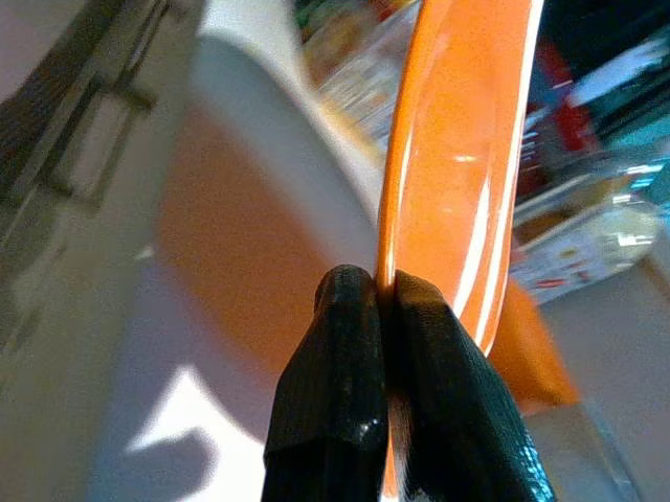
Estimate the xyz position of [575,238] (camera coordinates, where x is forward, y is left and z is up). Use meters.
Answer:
(0.475, -0.264, 0.014)

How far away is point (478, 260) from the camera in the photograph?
18.1cm

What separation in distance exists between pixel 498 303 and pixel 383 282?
0.133 m

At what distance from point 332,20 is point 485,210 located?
0.299 metres

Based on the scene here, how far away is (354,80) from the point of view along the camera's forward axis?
37.3 cm

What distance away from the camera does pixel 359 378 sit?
61 millimetres

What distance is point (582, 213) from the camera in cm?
46.7

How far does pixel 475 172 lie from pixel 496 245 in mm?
33

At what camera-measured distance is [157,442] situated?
5.08 inches

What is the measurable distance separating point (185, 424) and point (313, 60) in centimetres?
34.7

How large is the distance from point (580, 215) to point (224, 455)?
1.503 ft

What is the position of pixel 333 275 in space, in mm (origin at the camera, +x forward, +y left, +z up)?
(85, 1, -5)

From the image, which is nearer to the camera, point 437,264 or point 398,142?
point 398,142

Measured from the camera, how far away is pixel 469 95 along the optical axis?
16.4cm

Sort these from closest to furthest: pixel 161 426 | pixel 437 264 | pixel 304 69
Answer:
pixel 161 426 < pixel 437 264 < pixel 304 69

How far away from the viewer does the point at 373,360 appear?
0.211 feet

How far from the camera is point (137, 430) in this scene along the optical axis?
127mm

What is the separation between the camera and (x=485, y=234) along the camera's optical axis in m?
0.181

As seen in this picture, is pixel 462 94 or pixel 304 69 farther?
pixel 304 69

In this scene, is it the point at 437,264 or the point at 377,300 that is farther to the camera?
the point at 437,264

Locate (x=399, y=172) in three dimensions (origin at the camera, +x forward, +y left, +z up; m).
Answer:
(0.088, -0.012, 0.016)

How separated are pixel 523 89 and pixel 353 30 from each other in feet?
0.769

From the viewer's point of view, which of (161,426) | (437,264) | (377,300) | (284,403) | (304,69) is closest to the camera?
(284,403)
